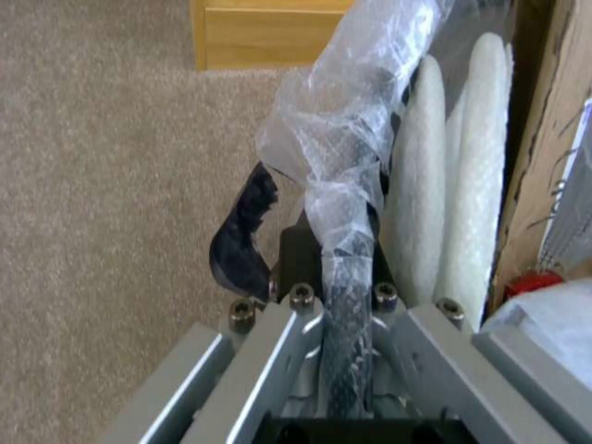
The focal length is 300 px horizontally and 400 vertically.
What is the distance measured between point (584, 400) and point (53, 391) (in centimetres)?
44.8

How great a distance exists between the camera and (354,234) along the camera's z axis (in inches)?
4.02

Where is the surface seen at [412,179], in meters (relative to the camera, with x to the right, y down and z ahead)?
(0.046, -0.013, 0.115)

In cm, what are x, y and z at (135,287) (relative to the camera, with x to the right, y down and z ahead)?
(-20.4, 6.0, 38.2)

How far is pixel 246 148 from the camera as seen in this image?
1.530 feet

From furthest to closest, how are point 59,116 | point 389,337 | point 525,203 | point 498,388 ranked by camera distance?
point 59,116
point 525,203
point 389,337
point 498,388

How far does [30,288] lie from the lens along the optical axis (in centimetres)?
35.3

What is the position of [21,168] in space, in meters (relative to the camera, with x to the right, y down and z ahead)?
(-0.354, -0.055, 0.383)

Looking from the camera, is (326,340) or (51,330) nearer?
(326,340)

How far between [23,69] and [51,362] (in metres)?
0.311

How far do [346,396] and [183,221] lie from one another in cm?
36.8

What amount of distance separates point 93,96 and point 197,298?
271mm

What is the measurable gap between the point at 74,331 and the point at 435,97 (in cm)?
42.0

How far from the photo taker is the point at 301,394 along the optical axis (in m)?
0.095

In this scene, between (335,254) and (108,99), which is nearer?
(335,254)

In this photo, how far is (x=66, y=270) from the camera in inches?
14.44

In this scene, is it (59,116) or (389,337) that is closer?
(389,337)

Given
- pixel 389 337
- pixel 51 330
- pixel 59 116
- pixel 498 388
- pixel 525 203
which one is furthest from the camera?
pixel 59 116

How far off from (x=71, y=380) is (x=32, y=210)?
0.169 m

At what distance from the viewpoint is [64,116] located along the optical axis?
412 mm

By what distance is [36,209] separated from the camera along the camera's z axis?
1.230 feet

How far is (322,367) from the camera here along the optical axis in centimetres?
9.6

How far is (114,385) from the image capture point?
0.352 m
